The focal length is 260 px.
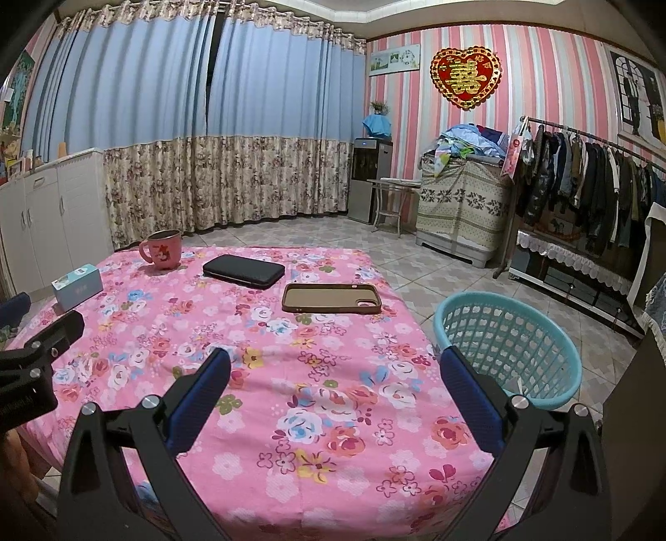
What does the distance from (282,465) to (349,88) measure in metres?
3.492

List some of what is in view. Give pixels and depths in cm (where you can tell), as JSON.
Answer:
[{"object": "table", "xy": [291, 375], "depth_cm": 24.2}, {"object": "clothes rack", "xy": [582, 175]}, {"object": "covered chest", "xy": [462, 204], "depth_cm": 187.6}, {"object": "light blue plastic basket", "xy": [506, 343], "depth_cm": 38.0}]

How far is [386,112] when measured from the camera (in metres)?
2.660

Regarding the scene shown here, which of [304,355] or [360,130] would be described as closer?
[304,355]

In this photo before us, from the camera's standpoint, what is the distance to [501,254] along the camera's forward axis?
194.8 cm

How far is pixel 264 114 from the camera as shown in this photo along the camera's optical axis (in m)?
2.199

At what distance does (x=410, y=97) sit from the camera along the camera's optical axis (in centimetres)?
236.1

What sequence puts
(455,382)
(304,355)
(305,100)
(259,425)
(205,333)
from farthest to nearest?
1. (305,100)
2. (205,333)
3. (304,355)
4. (259,425)
5. (455,382)

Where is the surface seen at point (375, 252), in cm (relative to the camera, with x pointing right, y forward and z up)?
(33.2, 203.7, 16.3)

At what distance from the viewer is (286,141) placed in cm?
248.3

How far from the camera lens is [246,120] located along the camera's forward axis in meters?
2.120

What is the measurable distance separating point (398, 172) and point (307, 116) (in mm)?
1250

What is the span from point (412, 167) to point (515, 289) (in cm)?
178.0

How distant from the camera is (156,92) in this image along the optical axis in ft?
4.641

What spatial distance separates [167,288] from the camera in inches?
15.24

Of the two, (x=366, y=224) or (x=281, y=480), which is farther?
(x=366, y=224)

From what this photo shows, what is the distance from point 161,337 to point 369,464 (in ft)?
0.935

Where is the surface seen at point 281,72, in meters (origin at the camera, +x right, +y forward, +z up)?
(-0.560, 2.077, 2.139)
